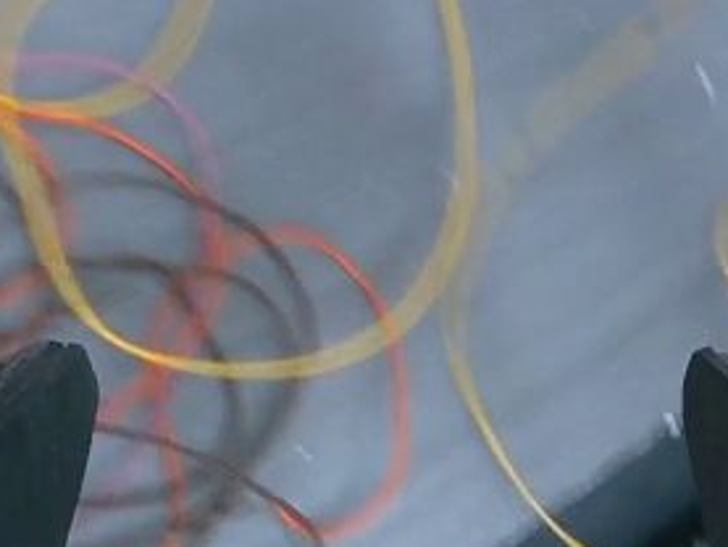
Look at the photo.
Give me the range from the camera to point (392, 380). (Unit: cm) No need to be exact. Digits only.
30

Guess how far point (671, 545) is from the lens. (Unit: cm) No need to be exact. Digits only.
35

I need to know which is nearer the camera, point (116, 348) or point (611, 143).
point (116, 348)

Depth of point (240, 372) from the viewer (cm)? No need to be exact. Digits only.
28

What's the camera depth reading for point (211, 422) (cm)? No need to be exact. Digits only.
28

